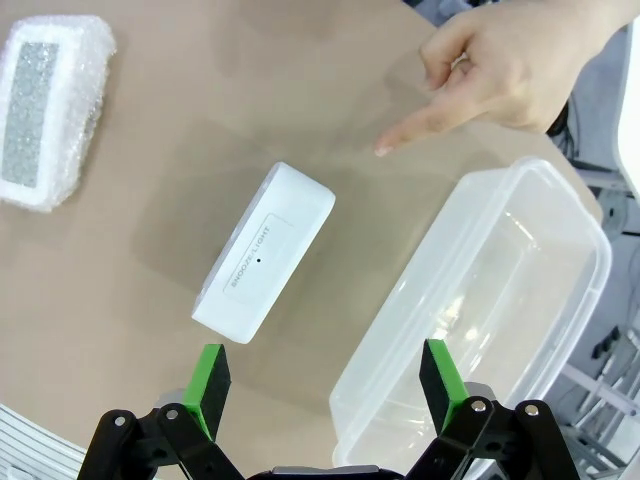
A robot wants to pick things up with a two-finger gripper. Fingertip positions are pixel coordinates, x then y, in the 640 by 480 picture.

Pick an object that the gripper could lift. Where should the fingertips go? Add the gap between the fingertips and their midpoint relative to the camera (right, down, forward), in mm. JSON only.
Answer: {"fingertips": [[218, 222], [301, 268]], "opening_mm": 74, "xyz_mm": [-46, -2, 278]}

